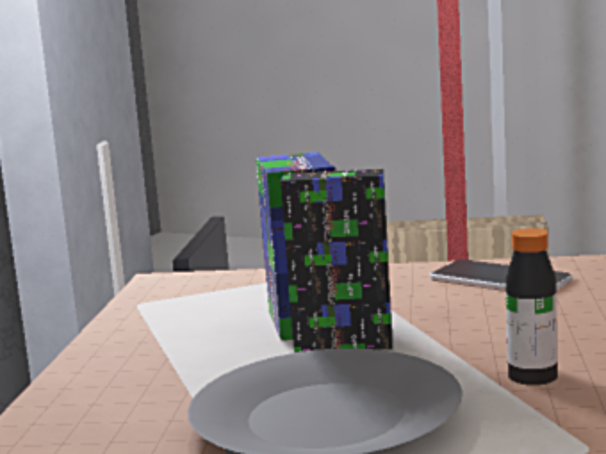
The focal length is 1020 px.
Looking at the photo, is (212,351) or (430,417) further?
(212,351)

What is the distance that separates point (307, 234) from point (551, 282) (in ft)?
0.76

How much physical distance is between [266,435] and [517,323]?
230mm

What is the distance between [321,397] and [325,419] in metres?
0.04

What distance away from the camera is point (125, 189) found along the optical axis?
2866 millimetres

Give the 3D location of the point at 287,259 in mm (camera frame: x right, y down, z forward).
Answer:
(-14, 30, 952)

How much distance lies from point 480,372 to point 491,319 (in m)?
0.14

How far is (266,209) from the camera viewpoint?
39.90 inches

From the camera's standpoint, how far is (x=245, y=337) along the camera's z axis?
1.03m

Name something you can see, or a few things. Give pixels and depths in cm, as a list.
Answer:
- plate (325, 403): 84.5 cm
- box (337, 260): 94.8 cm
- bottle (532, 310): 84.0 cm

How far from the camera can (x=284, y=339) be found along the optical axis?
1.01 m

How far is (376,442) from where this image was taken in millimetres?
748

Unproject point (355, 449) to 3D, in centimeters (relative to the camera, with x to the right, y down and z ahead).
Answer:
(3.8, 16.0, 73.3)

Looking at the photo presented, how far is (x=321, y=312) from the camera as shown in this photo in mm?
961

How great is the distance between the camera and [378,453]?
2.482 ft

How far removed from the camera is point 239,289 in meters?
1.20
